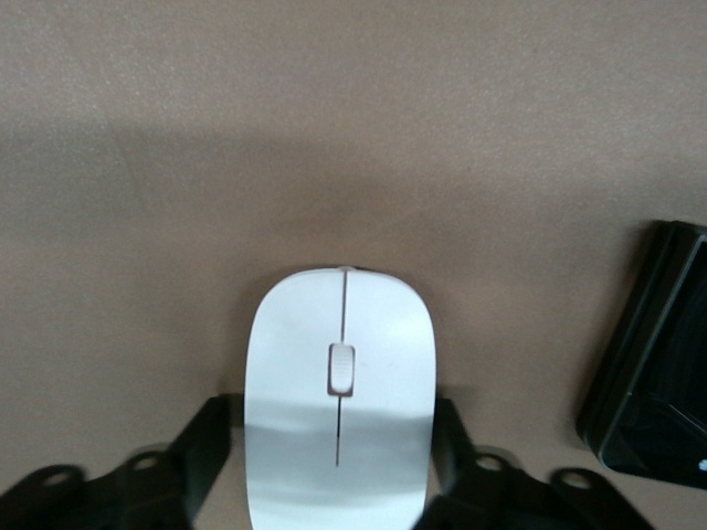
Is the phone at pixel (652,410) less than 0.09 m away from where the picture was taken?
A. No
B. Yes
A. No
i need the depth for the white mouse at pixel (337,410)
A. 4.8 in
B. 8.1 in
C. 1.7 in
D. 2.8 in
A. 4.8 in
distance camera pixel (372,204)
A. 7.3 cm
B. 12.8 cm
B. 12.8 cm
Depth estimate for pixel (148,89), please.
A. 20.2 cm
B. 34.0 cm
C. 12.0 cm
C. 12.0 cm
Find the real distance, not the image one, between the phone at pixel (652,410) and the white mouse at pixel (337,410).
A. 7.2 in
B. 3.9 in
B. 3.9 in
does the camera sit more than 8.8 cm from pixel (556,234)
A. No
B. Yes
B. Yes
